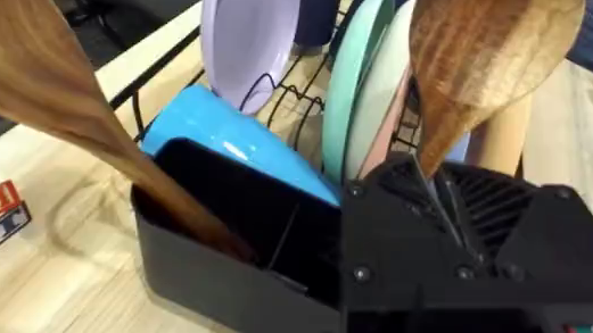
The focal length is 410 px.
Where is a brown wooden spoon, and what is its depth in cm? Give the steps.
Location: (489, 32)
Opposite edges: (411, 23), (542, 81)
Span in pixels = sqrt((542 - 411)^2 + (81 - 23)^2) = 143 px
True span ≈ 6.6 cm
Distance = focal length * true span / span in pixels = 410 * 6.6 / 143 = 18.9 cm
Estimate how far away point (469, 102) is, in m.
0.197
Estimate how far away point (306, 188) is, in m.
0.286
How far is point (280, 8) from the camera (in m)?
0.425
